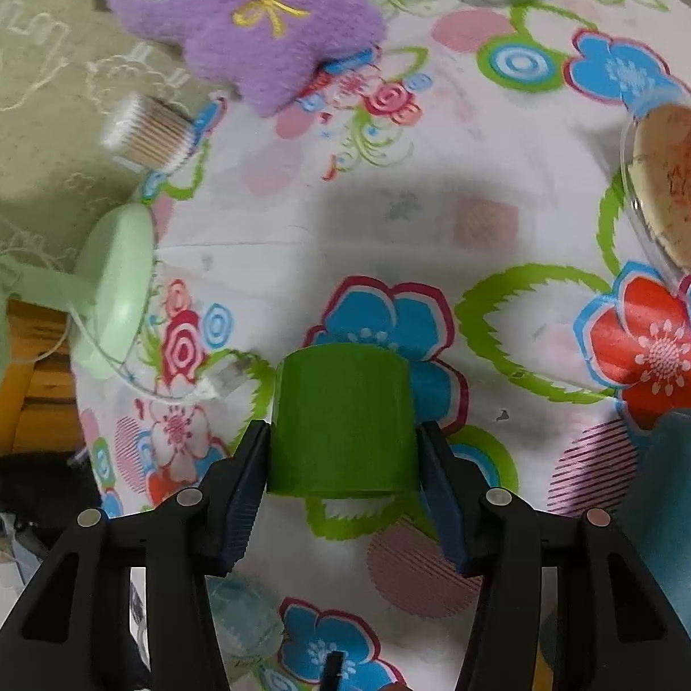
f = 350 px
Planning a pinch grasp: is the green cup narrower than the 2 cm finger gap? Reply YES or NO.
NO
Say the depth of the green cup. [centimeters]
10.0 cm
